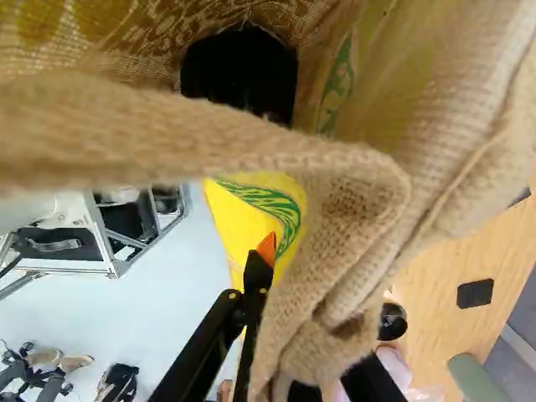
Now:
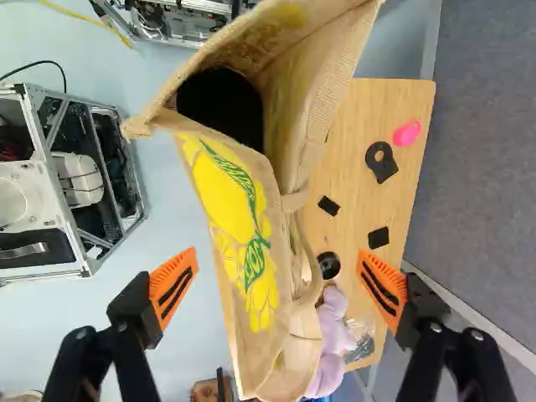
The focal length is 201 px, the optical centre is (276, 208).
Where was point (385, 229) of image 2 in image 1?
[489, 281]
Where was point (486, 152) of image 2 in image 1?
out of view
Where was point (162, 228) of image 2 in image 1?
[201, 227]
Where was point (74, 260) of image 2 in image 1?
[101, 259]
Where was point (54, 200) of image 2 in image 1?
[81, 201]
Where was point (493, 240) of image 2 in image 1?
out of view
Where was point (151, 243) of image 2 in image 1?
[190, 240]
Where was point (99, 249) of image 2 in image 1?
[131, 250]
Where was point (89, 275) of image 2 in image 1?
[115, 277]
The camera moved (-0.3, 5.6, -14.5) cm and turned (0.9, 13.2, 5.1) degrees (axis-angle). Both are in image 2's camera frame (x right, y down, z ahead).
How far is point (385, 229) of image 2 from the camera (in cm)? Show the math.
In image 1: (489, 281)
Lens distortion: too large to triangulate
Estimated depth ≈ 60.8 cm
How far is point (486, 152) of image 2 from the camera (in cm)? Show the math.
In image 1: out of view, so can't triangulate
Estimated depth ≈ 44.3 cm
